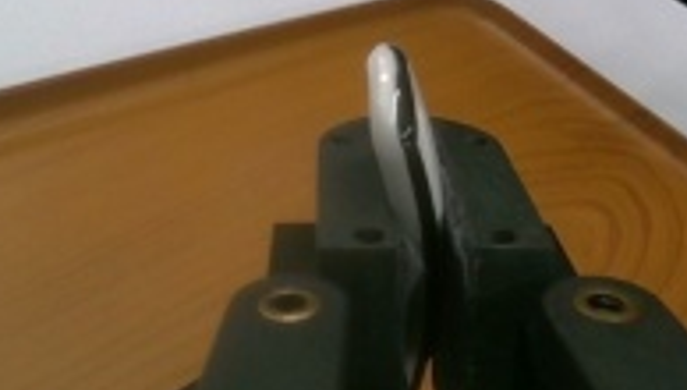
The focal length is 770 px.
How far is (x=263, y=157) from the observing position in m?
0.275

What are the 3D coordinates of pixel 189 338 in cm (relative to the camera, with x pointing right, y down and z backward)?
(-4.2, 3.9, -21.3)

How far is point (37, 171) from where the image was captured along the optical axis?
9.28 inches

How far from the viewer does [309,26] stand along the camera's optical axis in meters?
0.337

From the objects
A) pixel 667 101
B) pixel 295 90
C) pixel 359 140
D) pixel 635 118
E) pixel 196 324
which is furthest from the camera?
pixel 667 101

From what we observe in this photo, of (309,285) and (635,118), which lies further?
(635,118)

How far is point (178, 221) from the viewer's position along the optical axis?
241 millimetres

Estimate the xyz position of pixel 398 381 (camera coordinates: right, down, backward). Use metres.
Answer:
(0.006, 0.019, -0.082)

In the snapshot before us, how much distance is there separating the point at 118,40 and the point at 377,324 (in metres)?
0.252

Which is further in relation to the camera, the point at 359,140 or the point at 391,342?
the point at 359,140

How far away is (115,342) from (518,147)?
198 mm

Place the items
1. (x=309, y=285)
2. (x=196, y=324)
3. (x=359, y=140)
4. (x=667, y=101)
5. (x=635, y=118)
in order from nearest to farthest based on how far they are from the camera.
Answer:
(x=309, y=285) < (x=359, y=140) < (x=196, y=324) < (x=635, y=118) < (x=667, y=101)

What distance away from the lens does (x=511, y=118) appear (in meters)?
0.352

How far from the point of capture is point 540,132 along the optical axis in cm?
34.9

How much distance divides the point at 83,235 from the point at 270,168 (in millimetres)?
73

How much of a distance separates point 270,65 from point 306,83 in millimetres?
16

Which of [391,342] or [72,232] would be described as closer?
[391,342]

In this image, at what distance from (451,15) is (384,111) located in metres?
0.330

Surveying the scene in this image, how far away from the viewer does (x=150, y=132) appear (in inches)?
10.40

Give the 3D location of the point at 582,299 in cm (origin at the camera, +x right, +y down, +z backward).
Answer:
(2.2, 1.0, -7.3)

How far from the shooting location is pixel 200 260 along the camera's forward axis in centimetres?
23.3

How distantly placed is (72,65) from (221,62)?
57mm

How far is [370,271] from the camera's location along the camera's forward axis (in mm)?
78
